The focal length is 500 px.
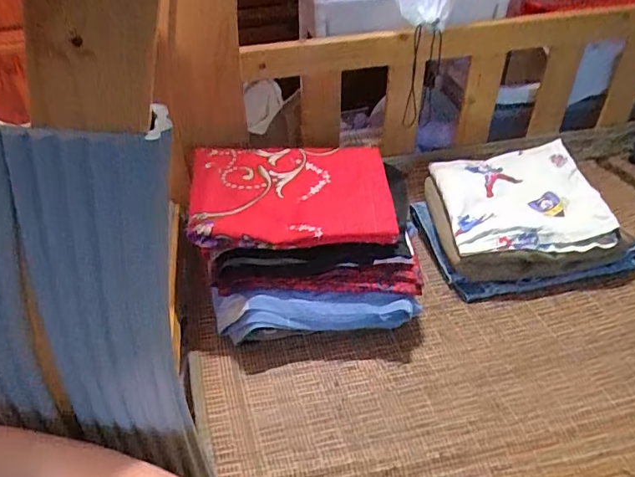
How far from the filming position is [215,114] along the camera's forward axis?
0.875m

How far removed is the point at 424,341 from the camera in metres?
0.643

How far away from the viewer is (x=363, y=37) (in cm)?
73.2

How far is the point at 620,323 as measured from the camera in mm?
655

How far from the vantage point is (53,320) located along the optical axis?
0.295 metres

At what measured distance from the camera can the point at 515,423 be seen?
559 mm

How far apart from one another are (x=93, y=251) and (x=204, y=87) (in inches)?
21.98

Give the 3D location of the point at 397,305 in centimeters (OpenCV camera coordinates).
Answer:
(9.5, 8.0, 60.7)

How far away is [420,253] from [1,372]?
0.576m

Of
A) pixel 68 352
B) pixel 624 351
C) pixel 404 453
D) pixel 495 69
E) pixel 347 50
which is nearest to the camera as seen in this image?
pixel 68 352

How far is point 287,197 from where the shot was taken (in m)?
0.635

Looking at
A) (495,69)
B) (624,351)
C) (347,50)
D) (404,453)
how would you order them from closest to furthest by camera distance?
1. (404,453)
2. (624,351)
3. (347,50)
4. (495,69)

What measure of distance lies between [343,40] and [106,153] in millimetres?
578

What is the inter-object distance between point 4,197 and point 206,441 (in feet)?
1.196

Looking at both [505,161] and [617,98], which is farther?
[617,98]

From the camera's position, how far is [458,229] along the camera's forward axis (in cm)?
69.2

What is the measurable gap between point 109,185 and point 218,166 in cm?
42.7

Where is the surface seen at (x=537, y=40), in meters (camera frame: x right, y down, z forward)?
(0.350, -0.315, 0.820)

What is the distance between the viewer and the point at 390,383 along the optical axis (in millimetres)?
596

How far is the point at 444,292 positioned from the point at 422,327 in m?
0.079

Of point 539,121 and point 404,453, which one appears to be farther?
point 539,121

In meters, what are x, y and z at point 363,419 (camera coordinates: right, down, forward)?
(0.050, 0.199, 0.557)

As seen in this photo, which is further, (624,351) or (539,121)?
(539,121)
